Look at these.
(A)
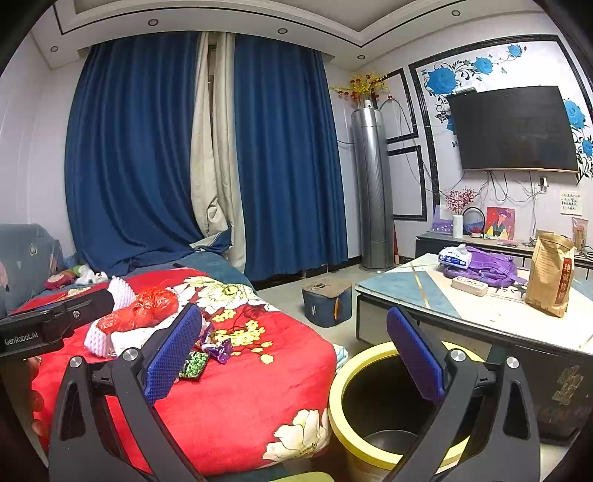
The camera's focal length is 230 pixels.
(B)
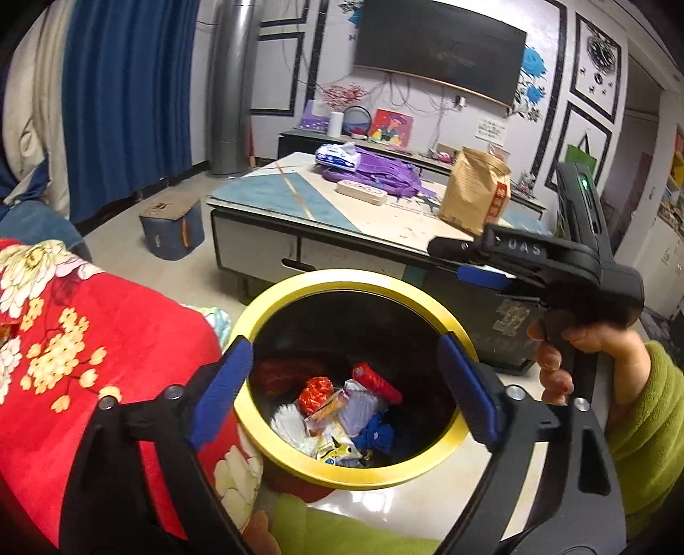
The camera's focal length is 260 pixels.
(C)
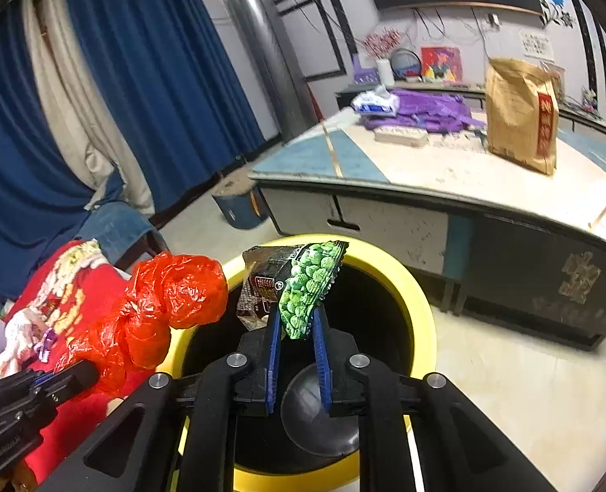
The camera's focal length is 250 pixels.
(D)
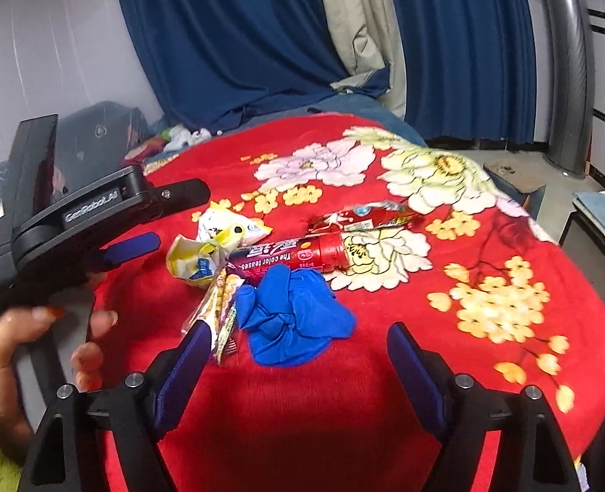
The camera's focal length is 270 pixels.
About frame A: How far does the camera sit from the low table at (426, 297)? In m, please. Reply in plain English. It's 0.72 meters away.
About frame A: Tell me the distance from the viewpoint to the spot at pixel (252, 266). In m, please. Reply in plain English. It's 2.08 meters away.
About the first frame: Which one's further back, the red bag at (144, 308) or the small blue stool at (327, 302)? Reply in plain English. The small blue stool sits farther back.
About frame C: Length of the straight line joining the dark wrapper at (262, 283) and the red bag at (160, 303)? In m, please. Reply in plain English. Looks like 0.07 meters.
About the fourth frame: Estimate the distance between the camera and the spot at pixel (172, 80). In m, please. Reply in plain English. Close to 1.22 meters.
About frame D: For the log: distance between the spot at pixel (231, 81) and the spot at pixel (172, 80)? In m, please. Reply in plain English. About 0.36 meters apart.
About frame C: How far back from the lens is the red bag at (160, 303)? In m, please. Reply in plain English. Approximately 0.13 meters.
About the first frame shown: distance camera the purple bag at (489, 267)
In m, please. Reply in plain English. I'd estimate 0.73 meters.
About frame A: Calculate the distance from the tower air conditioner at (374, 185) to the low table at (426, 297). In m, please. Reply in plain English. Around 1.78 meters, point to point.
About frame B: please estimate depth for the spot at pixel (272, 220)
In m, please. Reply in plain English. I'd estimate 0.68 meters.
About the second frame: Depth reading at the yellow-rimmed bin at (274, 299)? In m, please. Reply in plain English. Maybe 0.31 meters.
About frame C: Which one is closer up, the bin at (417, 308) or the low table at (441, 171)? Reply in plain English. The bin is nearer the lens.
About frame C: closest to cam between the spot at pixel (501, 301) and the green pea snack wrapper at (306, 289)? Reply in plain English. The green pea snack wrapper at (306, 289) is nearer the lens.
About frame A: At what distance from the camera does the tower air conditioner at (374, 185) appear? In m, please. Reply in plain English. Around 2.27 meters.
